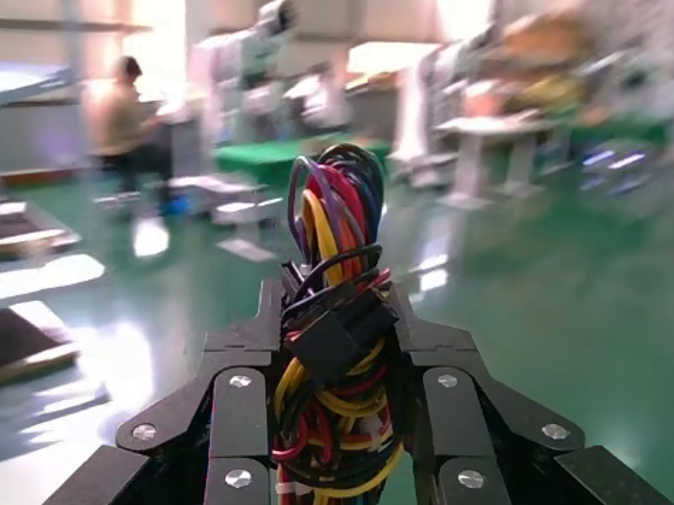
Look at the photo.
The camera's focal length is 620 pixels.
* **the surface at (x=442, y=243) / the surface at (x=620, y=131) distance:** 2.6m.
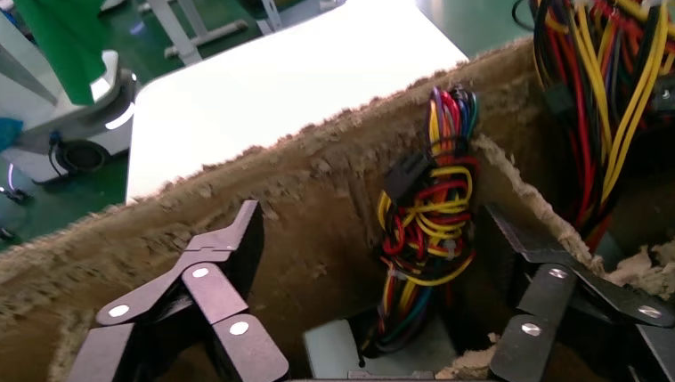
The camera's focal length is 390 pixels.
* **the grey power supply at pixel (x=342, y=353) / the surface at (x=317, y=226) distance:** 0.1m.
